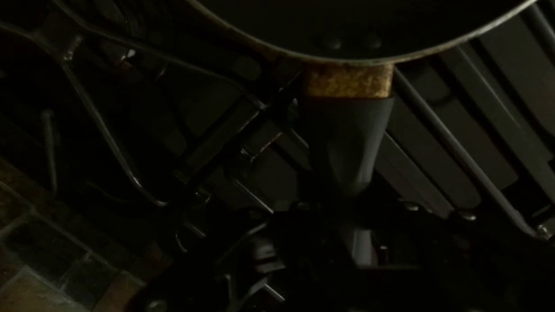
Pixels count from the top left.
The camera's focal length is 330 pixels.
**Checking: how far is pixel (x=408, y=96) from my camera right now?**
0.183 meters

**depth of pixel (x=342, y=231)**
0.154 meters

**What's the spatial distance between pixel (x=16, y=30) and pixel (x=408, y=96)?**
0.217 meters

**Is pixel (x=113, y=229) out past 0.14 meters from the camera? (yes/no)**
yes

**Find the depth of pixel (x=506, y=203).**
0.205 meters

**As seen in the photo, which lies farther from the camera: pixel (x=16, y=30) or pixel (x=112, y=87)?**
pixel (x=112, y=87)

**So how far is pixel (x=506, y=203) from pixel (x=113, y=229)?**
0.312 meters

